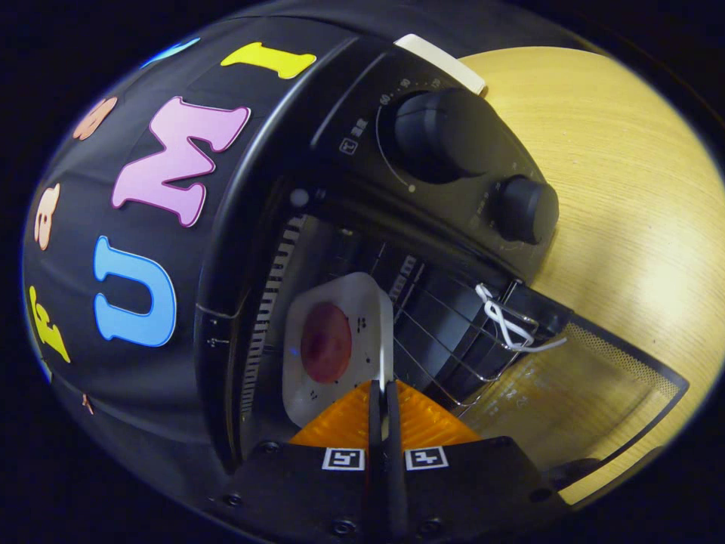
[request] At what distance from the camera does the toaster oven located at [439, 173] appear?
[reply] 7.5 centimeters.
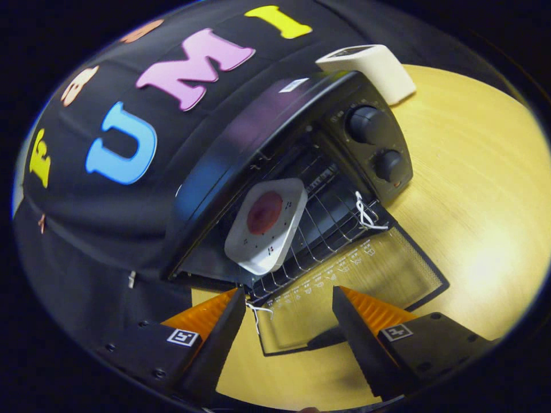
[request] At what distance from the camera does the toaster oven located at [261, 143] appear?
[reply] 12.7 centimeters.
